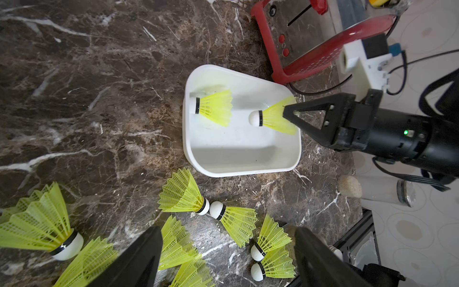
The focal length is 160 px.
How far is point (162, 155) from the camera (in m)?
0.261
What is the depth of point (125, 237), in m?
0.226
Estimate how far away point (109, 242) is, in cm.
21.7
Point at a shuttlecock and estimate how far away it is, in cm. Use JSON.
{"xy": [238, 218], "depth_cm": 27.5}
